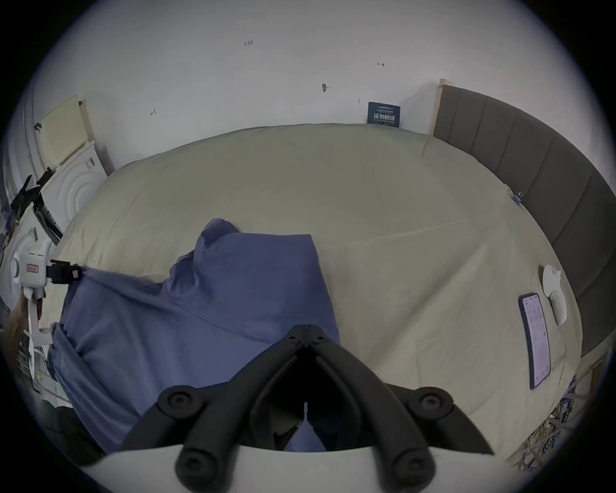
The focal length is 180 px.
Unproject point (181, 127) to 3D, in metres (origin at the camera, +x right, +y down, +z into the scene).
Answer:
(-0.711, -0.671, 0.714)

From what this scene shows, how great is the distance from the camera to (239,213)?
0.284 meters

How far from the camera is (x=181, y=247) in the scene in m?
0.240

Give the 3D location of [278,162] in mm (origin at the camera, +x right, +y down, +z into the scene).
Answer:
(-72, -206, 410)

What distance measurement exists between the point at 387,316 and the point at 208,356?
0.189 m

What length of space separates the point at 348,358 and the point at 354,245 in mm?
177

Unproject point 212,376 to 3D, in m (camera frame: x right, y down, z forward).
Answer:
(-0.093, 0.126, 0.131)

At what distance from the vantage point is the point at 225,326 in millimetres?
161

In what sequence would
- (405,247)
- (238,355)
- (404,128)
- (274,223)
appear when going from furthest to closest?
1. (404,128)
2. (274,223)
3. (405,247)
4. (238,355)

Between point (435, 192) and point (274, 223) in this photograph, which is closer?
point (274, 223)

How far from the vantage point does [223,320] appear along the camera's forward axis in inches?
6.43

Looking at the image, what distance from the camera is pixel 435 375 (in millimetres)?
124

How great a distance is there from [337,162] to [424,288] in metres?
0.335

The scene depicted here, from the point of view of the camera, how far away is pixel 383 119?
741 mm

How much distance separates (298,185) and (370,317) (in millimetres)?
259

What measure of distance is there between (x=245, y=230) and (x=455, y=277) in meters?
0.302

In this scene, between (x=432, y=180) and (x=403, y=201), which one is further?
(x=432, y=180)

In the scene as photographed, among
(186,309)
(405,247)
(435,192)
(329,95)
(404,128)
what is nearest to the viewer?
(186,309)

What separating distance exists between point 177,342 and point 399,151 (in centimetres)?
65.2

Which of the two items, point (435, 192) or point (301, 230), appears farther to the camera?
point (435, 192)

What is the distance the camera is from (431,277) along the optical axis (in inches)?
7.62

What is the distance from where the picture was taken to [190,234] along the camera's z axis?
0.257 metres

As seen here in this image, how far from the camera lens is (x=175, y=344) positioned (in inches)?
5.79
